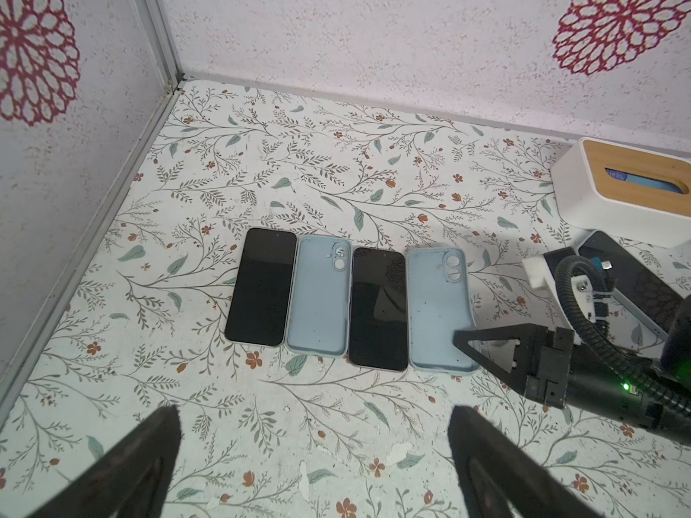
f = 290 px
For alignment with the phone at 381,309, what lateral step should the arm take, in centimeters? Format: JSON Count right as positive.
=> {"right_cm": 7.7}
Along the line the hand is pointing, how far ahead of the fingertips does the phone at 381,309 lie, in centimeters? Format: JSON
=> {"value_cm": 23.1}
